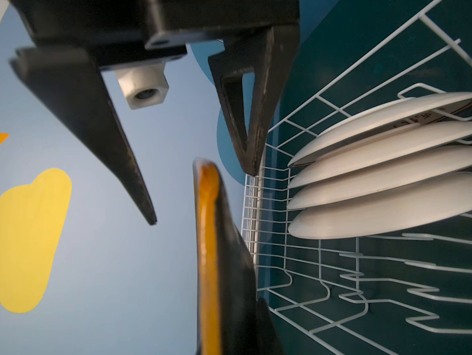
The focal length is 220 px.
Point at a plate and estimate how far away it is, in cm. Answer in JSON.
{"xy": [426, 201], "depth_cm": 14.9}
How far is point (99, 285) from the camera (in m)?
0.440
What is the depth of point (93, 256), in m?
0.443
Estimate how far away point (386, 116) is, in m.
0.176
